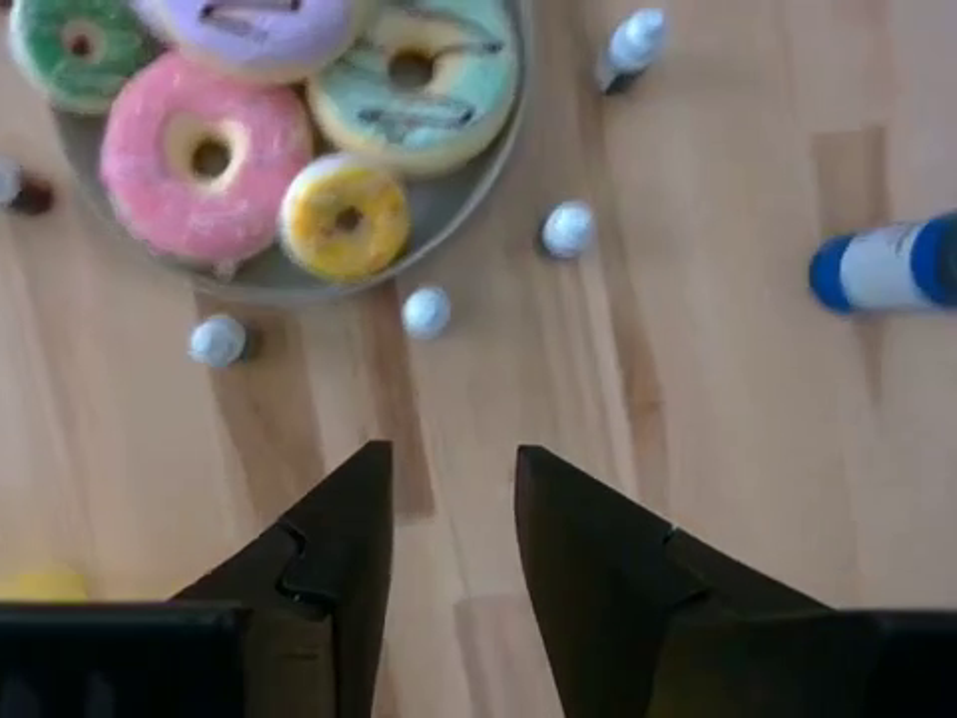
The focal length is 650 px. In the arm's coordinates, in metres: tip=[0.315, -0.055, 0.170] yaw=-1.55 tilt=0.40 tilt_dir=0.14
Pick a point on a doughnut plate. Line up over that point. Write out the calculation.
Doughnut plate: at (272, 282)
Going straight down, the gripper lands at: (453, 427)
Error right in the image ≈ -0.073 m
Error up in the image ≈ 0.060 m
Image right, in the arm's axes = (cos(yaw), sin(yaw)) = (cos(-1.55), sin(-1.55)) = (0.021, -1.000)
Image up, in the arm's axes = (-sin(yaw), cos(yaw)) = (1.000, 0.021)
Move = error right * image right + error up * image up = -0.073 * (0.021, -1.000) + 0.060 * (1.000, 0.021) = (0.058, 0.074) m
Goal = tip + move = (0.315, -0.055) + (0.058, 0.074) = (0.373, 0.019) m
Length of the move = sqrt(0.058^2 + 0.074^2) = 0.094 m
Lined up before moving (within 0.02 m)? 0.094 >= 0.02, so no
